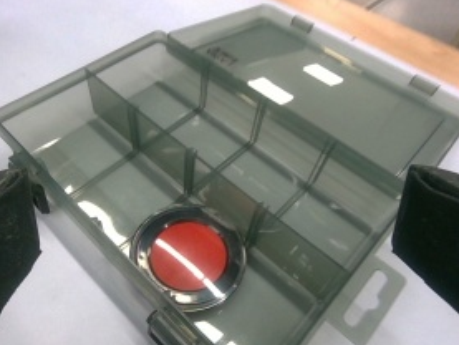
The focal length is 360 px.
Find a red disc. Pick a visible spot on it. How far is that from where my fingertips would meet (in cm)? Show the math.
Where the fingertips would meet: pixel (216, 206), depth ≈ 11.2 cm
Red disc: pixel (188, 251), depth ≈ 19.3 cm
Ahead = object depth - fingertip depth = 19.3 - 11.2 = 8.1 cm
Right of the fingertips ≈ -0.9 cm
Down from the fingertips ≈ 2.9 cm
Straight-line distance = √(ahead² + right² + down²) = √(8.1² + (-0.9)² + 2.9²) = 8.7 cm
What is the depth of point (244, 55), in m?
0.310
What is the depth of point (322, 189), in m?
0.229
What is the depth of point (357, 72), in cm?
30.4
